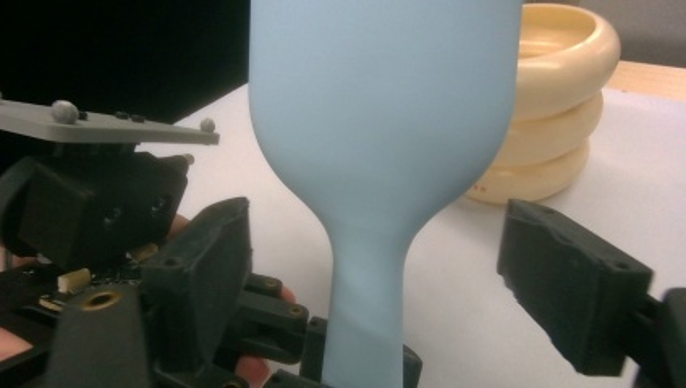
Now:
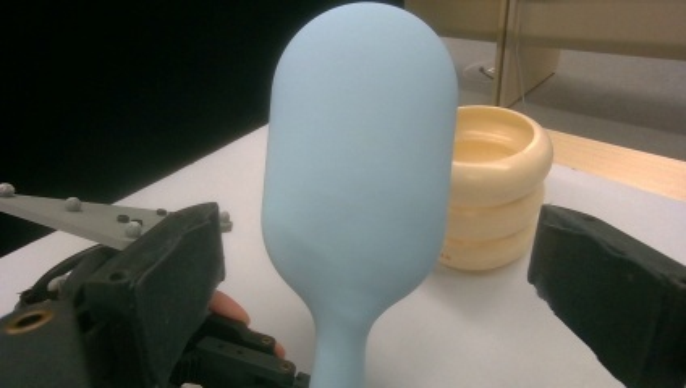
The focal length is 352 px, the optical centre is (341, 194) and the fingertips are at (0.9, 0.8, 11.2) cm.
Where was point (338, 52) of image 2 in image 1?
out of view
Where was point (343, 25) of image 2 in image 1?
out of view
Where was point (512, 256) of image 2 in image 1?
[559, 184]
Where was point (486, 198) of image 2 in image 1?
[533, 106]
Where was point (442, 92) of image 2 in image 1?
out of view
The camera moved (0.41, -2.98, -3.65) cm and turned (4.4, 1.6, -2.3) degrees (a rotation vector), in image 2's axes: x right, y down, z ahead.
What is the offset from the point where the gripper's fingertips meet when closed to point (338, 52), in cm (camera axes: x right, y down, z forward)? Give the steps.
Match in image 1: out of view, so can't triangulate
Depth ≈ 12.2 cm
Right of the camera = (x − centre x) × depth / focal length = (338 − 341) × 12.2 / 352 = -0.1 cm
Down from the camera = (y − centre y) × depth / focal length = (52 − 194) × 12.2 / 352 = -4.9 cm
From the fingertips = (right, down, depth) − fingertips = (-0.1, -4.9, 12.2) − (0.9, 0.8, 11.2) = (-1.0, -5.7, 1.0) cm
Between the fingers? no
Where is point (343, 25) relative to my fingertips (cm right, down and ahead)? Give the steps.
Match in image 1: out of view, so can't triangulate
Depth ≈ 12.4 cm
Right of the camera = (x − centre x) × depth / focal length = (343 − 341) × 12.4 / 352 = 0.1 cm
Down from the camera = (y − centre y) × depth / focal length = (25 − 194) × 12.4 / 352 = -6.0 cm
From the fingertips = (right, down, depth) − fingertips = (0.1, -6.0, 12.4) − (0.9, 0.8, 11.2) = (-0.8, -6.8, 1.2) cm
Between the fingers? no
